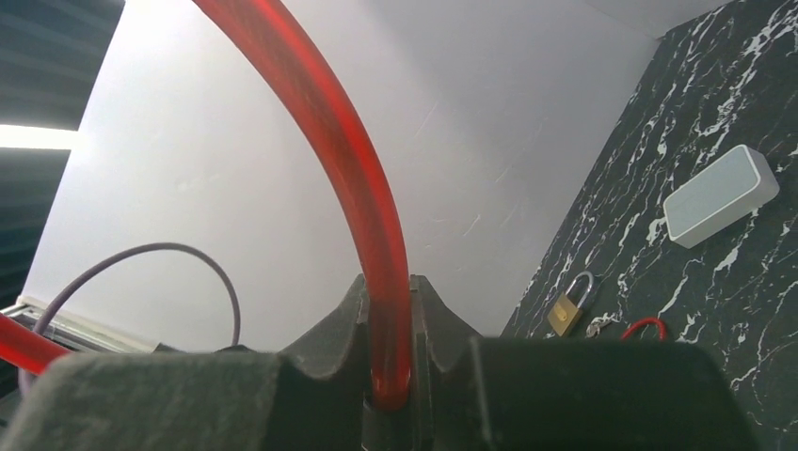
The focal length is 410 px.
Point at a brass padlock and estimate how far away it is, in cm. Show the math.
Position in the image: (566, 312)
Edges: (554, 329), (591, 274)
Apparent span = sqrt((591 - 554)^2 + (329 - 274)^2) = 66 px
Actual span ≈ 10.1 cm
Distance = focal length * actual span / apparent span = 410 * 10.1 / 66 = 62.7 cm
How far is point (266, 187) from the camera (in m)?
0.826
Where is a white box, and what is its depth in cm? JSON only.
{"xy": [735, 185], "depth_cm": 40.5}
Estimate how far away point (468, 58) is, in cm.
78.4
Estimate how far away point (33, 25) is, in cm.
192.7
